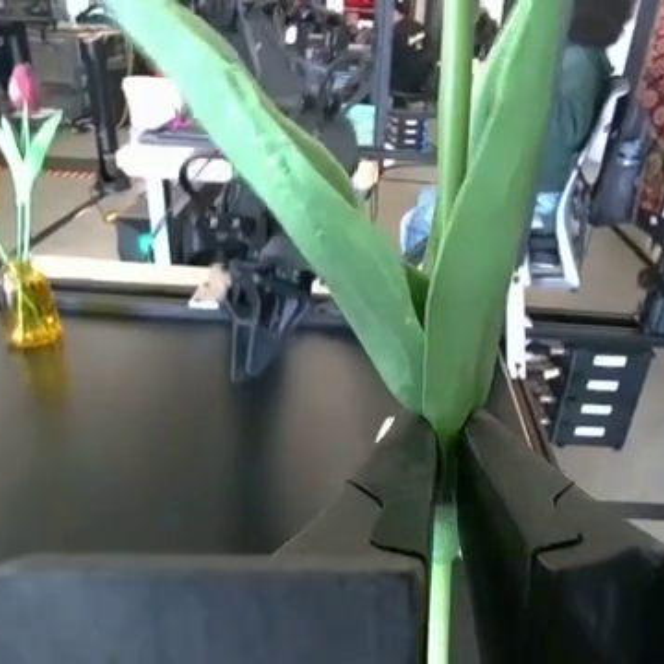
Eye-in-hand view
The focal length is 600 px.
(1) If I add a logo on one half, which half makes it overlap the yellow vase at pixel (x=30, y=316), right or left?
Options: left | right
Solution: left
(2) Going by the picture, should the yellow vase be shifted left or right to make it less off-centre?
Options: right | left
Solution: right
